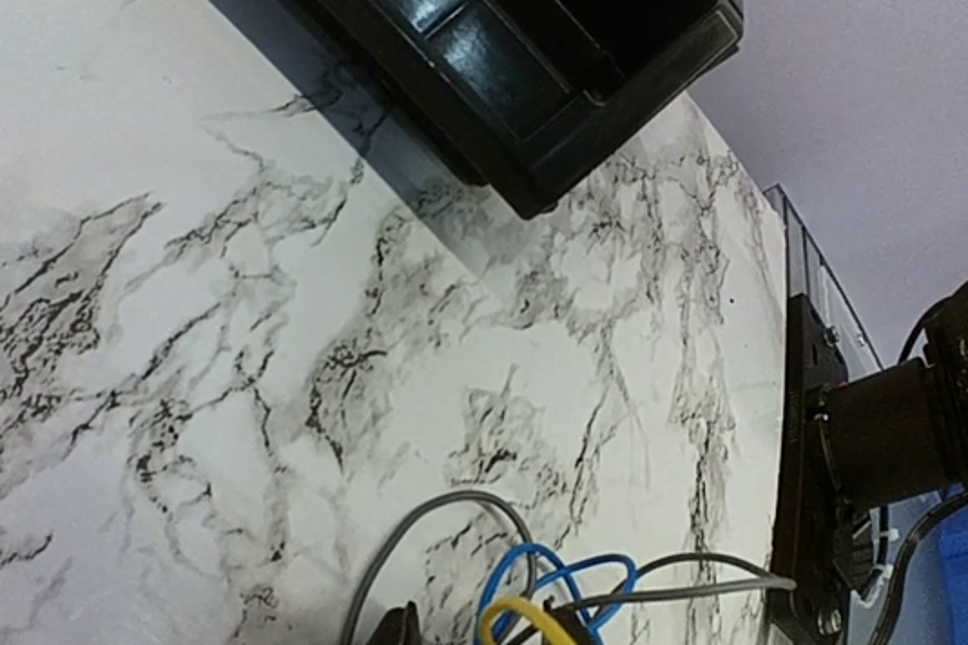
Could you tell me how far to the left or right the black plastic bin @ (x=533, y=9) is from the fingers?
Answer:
right: 23 millimeters
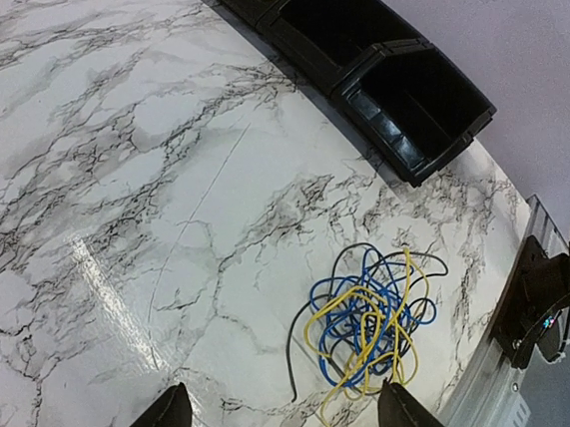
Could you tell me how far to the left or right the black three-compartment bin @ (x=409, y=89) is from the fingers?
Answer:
right: 168 millimeters
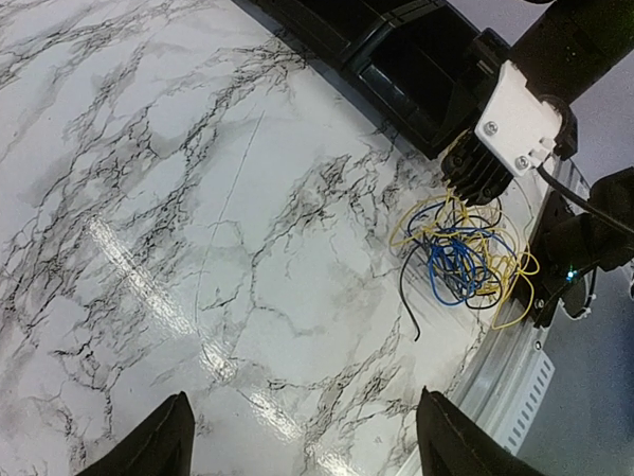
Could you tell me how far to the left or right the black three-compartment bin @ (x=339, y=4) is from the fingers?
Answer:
right: 44 millimeters
